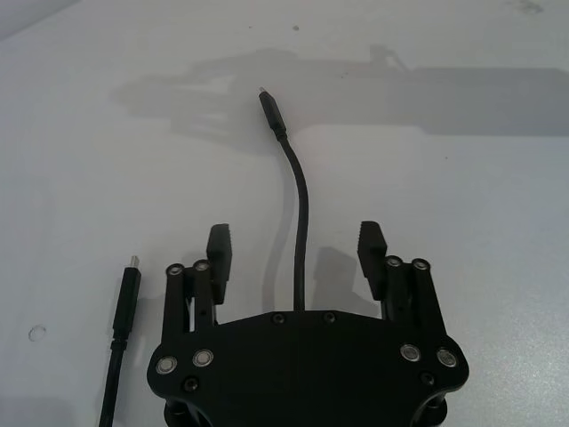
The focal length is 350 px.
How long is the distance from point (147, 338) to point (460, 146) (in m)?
0.222

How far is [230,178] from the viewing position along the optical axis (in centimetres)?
23.1

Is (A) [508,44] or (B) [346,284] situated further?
(A) [508,44]

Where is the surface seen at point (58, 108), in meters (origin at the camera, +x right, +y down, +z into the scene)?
(-0.178, -0.084, 0.274)

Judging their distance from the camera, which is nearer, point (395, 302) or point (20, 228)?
point (395, 302)

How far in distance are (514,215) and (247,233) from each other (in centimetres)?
15.6

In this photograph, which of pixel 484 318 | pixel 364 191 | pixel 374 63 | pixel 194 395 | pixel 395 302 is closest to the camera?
pixel 194 395

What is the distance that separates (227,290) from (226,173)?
0.078 m

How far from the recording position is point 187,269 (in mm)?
152

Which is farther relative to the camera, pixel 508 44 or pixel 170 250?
pixel 508 44

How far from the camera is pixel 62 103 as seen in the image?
10.87 inches

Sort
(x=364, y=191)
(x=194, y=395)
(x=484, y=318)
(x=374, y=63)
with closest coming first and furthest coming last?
(x=194, y=395) → (x=484, y=318) → (x=364, y=191) → (x=374, y=63)

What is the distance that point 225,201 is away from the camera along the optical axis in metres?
0.224

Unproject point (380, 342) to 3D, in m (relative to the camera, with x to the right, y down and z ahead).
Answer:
(0.030, 0.040, 0.109)

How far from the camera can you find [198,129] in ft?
0.826

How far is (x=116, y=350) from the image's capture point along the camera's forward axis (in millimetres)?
173

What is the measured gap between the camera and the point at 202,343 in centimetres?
11.0

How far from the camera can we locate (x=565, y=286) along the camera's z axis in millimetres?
180

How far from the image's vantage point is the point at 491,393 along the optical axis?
16.1 centimetres

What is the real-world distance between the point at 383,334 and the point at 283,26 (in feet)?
0.886

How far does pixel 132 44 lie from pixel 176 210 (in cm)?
17.5

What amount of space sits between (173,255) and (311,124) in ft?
0.415

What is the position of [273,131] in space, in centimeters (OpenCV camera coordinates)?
(-0.7, -5.8, 24.1)
